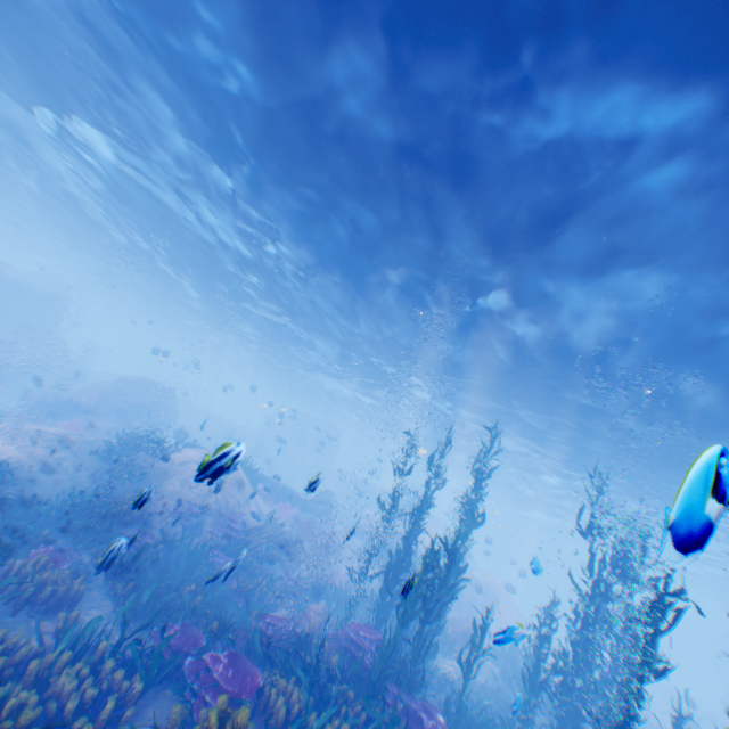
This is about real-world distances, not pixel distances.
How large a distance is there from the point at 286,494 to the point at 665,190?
73.9 feet

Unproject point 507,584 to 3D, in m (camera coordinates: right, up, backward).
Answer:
(8.39, -12.93, -21.39)

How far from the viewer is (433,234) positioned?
11289 millimetres

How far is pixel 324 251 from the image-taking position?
48.8 feet

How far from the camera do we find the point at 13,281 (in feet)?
96.5

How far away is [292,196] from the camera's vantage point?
1269 cm

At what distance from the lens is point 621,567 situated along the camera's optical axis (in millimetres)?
9797

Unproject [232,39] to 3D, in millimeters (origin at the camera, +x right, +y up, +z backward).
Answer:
(-3088, 7632, -8555)

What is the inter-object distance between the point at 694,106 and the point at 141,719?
13732mm

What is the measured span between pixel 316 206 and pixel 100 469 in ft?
43.5

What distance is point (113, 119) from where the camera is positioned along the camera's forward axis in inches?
523

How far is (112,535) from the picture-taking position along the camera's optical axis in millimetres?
11375

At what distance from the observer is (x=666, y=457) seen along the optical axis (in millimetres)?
17594

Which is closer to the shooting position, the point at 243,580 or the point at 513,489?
the point at 243,580

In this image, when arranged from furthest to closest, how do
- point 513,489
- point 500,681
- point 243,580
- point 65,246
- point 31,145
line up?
point 513,489, point 65,246, point 31,145, point 500,681, point 243,580

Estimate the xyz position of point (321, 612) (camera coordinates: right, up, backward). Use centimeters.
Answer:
(-133, -774, -1139)

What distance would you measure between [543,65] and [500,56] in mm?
781

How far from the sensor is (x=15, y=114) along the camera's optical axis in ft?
52.9

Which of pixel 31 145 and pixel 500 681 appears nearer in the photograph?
pixel 500 681

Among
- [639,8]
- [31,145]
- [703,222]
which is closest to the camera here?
[639,8]

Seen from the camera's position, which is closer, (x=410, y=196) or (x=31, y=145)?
(x=410, y=196)

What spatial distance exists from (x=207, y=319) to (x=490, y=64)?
3183cm

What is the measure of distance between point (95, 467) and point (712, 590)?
61.6 m
